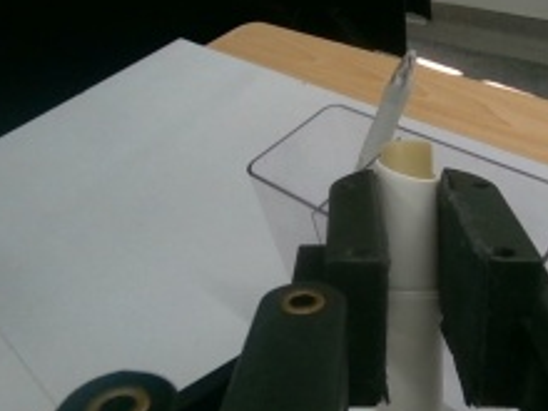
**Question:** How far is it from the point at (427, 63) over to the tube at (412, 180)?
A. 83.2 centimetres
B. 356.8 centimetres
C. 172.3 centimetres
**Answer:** C. 172.3 centimetres

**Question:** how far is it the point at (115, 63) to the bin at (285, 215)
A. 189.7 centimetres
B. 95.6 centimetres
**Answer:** B. 95.6 centimetres

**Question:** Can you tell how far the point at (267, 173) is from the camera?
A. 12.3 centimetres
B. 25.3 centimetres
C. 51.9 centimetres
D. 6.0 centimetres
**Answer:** B. 25.3 centimetres

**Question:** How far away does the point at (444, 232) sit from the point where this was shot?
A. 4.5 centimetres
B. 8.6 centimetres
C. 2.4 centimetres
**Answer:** B. 8.6 centimetres

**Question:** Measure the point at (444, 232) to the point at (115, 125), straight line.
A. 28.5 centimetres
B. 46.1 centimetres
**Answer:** B. 46.1 centimetres

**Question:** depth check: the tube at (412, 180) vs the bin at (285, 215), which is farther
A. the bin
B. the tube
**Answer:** A. the bin

